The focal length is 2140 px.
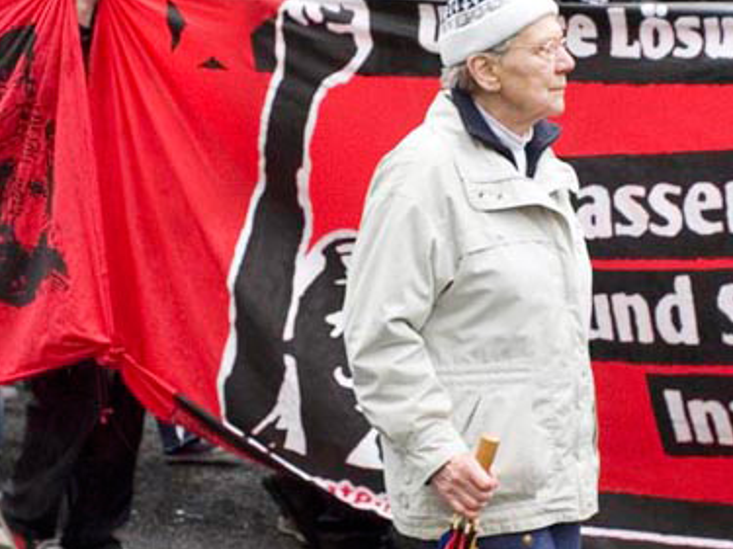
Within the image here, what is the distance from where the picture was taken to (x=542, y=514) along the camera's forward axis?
4062 mm

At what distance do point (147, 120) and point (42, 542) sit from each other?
1319mm

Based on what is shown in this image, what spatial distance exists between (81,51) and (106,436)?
1157mm

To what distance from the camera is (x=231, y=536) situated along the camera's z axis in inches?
280

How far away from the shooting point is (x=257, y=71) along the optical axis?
6129mm

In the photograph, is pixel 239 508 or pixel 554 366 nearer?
pixel 554 366

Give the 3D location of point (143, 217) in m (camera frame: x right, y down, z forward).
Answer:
(-0.65, -0.17, 6.39)

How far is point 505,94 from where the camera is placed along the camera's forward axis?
4.15 meters

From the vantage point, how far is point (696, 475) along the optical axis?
5.50 metres

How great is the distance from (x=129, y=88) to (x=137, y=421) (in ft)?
3.46

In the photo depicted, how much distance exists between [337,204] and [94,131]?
36.4 inches

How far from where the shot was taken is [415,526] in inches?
162

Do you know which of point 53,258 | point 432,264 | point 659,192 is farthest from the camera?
point 53,258

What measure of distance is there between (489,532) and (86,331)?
2.57 metres

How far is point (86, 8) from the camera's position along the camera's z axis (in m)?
6.50

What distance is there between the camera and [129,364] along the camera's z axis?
638 centimetres

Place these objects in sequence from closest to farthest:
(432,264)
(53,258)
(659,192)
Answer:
(432,264) → (659,192) → (53,258)

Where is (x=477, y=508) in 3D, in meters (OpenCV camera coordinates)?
(0.20, 0.43, 3.93)

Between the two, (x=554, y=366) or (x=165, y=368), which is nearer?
(x=554, y=366)

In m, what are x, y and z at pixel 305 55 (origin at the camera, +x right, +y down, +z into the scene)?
(-0.17, -0.61, 6.03)

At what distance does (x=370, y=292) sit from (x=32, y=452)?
2748 millimetres

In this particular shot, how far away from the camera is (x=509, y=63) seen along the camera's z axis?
4.11 meters

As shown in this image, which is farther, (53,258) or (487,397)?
(53,258)
